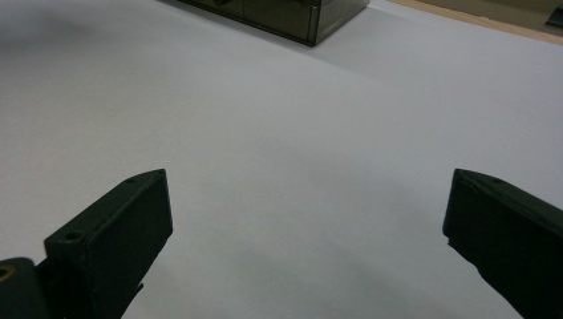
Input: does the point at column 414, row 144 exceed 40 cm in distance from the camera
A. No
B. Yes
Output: A. No
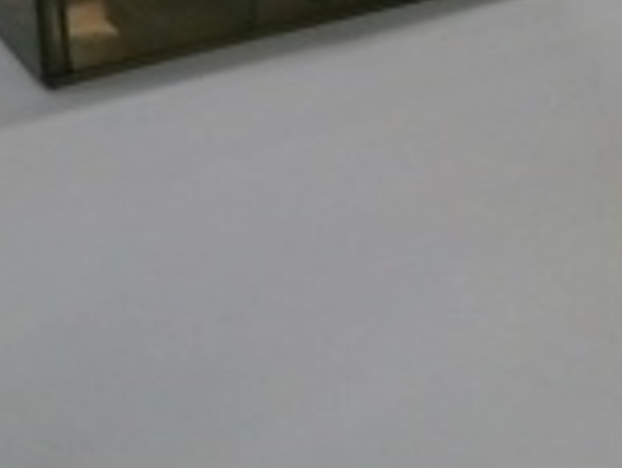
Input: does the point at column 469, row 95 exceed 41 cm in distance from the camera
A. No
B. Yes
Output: A. No
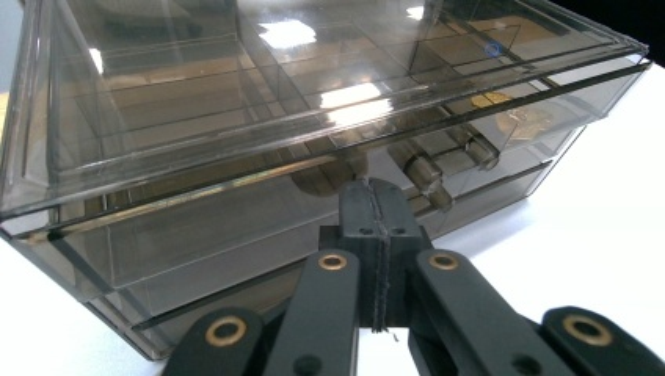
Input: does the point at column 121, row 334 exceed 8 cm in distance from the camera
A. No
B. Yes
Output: B. Yes
